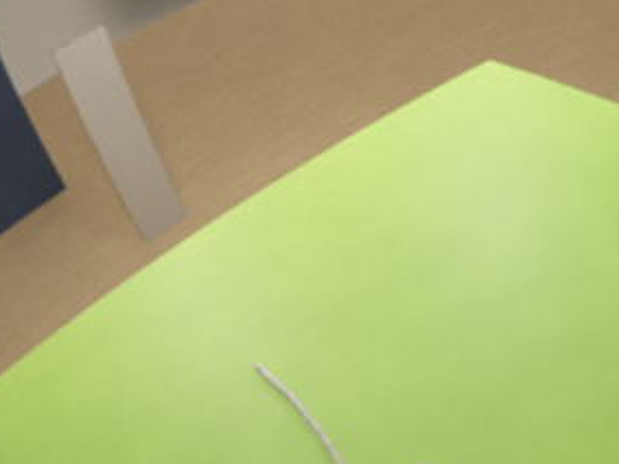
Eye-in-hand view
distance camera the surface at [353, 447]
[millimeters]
Maybe 419 mm.

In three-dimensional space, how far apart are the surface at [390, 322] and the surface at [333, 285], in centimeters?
My estimate is 7.7 cm.

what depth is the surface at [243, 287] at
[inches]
Around 23.3 in.

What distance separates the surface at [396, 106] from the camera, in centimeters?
Around 224.8 cm.

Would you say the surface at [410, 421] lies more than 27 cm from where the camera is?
yes

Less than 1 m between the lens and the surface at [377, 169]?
yes

